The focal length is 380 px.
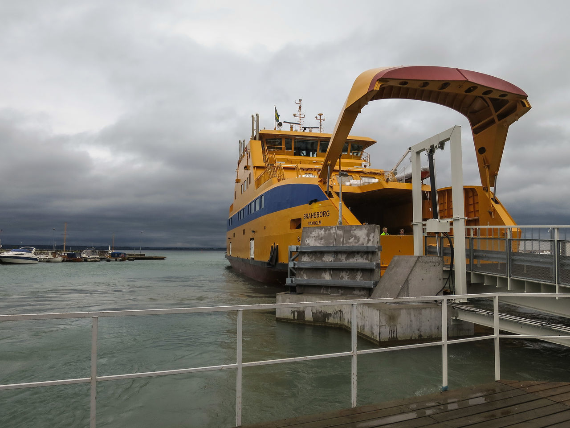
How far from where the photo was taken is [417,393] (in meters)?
5.43

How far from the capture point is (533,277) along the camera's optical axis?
6566 mm

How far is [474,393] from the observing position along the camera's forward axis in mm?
3969

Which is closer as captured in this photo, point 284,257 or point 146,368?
point 146,368

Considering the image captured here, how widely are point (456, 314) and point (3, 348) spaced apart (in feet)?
31.2

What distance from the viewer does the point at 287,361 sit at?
3.44 metres

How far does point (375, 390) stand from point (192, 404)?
260cm

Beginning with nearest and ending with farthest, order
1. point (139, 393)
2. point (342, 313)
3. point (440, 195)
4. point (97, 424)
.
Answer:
1. point (97, 424)
2. point (139, 393)
3. point (342, 313)
4. point (440, 195)

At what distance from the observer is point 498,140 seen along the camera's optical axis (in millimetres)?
10477

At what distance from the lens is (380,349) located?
11.5 ft

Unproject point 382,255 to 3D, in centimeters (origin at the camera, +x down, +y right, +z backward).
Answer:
(119, 283, -1098)

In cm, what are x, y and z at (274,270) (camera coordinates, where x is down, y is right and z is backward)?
(242, -45, -1631)

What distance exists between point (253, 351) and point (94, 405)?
15.7ft

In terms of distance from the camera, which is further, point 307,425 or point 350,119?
point 350,119

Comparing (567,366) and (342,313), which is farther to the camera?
(342,313)

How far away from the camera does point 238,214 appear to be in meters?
26.5

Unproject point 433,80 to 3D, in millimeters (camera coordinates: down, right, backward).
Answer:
(-3179, 3551, -9070)

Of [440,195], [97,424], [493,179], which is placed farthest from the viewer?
[440,195]

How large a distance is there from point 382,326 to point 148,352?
4.72 meters

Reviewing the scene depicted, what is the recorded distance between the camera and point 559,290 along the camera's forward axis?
20.3 ft

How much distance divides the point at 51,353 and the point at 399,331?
6.97m

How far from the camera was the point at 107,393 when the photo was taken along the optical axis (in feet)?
18.3

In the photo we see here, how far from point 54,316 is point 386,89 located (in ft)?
30.1
